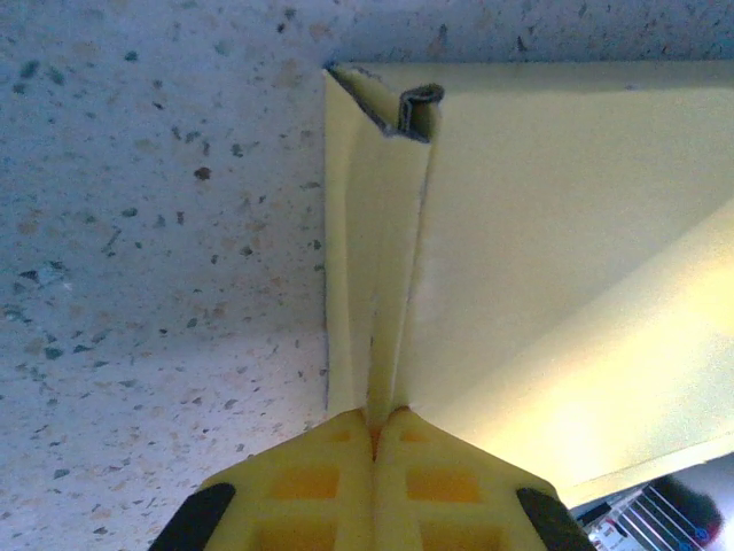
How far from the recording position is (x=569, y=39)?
95 mm

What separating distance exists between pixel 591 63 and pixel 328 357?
8.5cm

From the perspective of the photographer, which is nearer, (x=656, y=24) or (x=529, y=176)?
(x=529, y=176)

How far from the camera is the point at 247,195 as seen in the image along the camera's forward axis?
77 mm

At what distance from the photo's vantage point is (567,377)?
11.0cm

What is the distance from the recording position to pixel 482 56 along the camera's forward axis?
86 mm

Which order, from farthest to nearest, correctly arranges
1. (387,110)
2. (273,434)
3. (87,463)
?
(273,434) > (87,463) > (387,110)

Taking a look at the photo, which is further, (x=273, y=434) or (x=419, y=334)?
(x=273, y=434)

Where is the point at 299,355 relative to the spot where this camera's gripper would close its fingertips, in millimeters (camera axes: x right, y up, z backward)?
(-17, 15, -14)

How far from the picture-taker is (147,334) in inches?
3.25

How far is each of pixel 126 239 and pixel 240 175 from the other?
0.068ft

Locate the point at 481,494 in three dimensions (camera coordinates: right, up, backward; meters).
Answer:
(0.016, -0.031, -0.062)

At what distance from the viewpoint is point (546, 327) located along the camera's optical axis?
92 mm

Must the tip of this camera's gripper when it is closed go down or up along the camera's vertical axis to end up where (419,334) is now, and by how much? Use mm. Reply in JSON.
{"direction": "up", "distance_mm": 24}

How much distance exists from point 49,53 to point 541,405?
0.119 m

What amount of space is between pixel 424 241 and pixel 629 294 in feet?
0.192

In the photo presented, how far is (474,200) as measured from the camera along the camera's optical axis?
0.065 meters

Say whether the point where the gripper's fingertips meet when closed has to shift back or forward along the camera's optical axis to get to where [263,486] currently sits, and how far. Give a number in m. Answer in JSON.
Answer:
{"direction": "back", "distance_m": 0.029}

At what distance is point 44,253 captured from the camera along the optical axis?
0.066 meters

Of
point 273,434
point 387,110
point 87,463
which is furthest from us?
point 273,434

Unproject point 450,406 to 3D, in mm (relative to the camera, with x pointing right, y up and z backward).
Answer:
(18, -28, -96)

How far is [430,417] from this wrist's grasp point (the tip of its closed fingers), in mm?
13

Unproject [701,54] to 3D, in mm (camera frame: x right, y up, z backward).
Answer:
(93, 61, -123)

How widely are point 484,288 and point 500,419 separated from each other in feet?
0.159

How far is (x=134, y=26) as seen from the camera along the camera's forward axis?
0.056m

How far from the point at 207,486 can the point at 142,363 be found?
0.033 m

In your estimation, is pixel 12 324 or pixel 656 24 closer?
pixel 12 324
